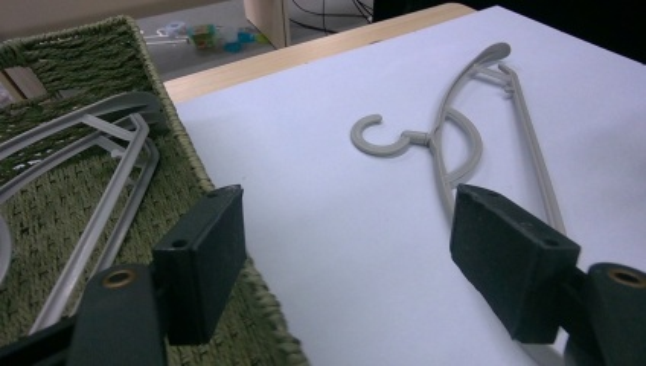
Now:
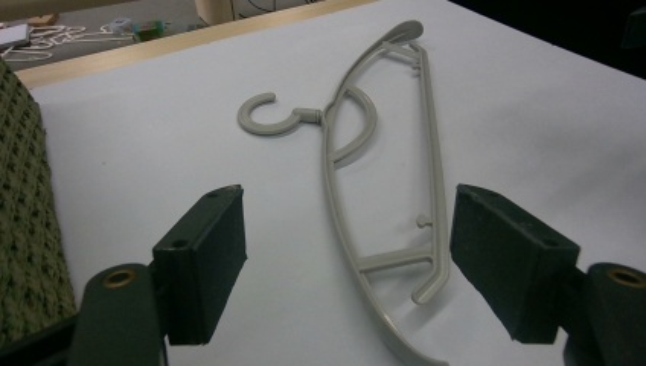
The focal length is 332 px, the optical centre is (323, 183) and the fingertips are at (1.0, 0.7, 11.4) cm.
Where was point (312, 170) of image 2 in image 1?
[429, 190]
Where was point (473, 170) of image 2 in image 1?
[579, 194]
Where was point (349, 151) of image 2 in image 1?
[463, 174]
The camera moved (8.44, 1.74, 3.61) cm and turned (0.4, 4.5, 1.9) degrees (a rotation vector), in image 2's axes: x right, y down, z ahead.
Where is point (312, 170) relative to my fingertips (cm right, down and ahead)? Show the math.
Match in image 1: (429, 190)
Lens distortion: small
With the camera's turn undone = (429, 190) rotated by (-0.4, -4.5, -1.9) degrees = (401, 189)
Parallax in x = 401 − 312 = 89 px
Pixels from centre = 401 − 323 = 78 px
Depth = (focal length × move right − pixels from centre × move ahead) ÷ parallax = (332 × 8.44 − 78 × 3.61) ÷ 89 = (2802.08 − 281.58) ÷ 89 = 2520.5 ÷ 89 = 28.3 cm
Right of the camera = (x − centre x) × depth ÷ focal length = (312 − 323) × 28.3 ÷ 332 = -0.9 cm
Down from the camera = (y − centre y) × depth ÷ focal length = (170 − 183) × 28.3 ÷ 332 = -1.1 cm
Offset = (right, down, depth) − fingertips = (-0.9, -1.1, 28.3) − (1.0, 0.7, 11.4) = (-1.9, -1.8, 16.9) cm
If I closed now, would that point be between the fingertips? no
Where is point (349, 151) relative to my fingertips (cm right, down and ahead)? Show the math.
Match in image 1: (463, 174)
Lens distortion: small
With the camera's turn undone = (463, 174) rotated by (-0.4, -4.5, -1.9) degrees = (433, 172)
Parallax in x = 433 − 349 = 84 px
Pixels from centre = 433 − 323 = 110 px
Depth = (focal length × move right − pixels from centre × move ahead) ÷ parallax = (332 × 8.44 − 110 × 3.61) ÷ 84 = (2802.08 − 397.1) ÷ 84 = 2404.98 ÷ 84 = 28.6 cm
Right of the camera = (x − centre x) × depth ÷ focal length = (349 − 323) × 28.6 ÷ 332 = 2.2 cm
Down from the camera = (y − centre y) × depth ÷ focal length = (151 − 183) × 28.6 ÷ 332 = -2.8 cm
Offset = (right, down, depth) − fingertips = (2.2, -2.8, 28.6) − (1.0, 0.7, 11.4) = (1.2, -3.5, 17.2) cm
If I closed now, would that point be between the fingertips? no
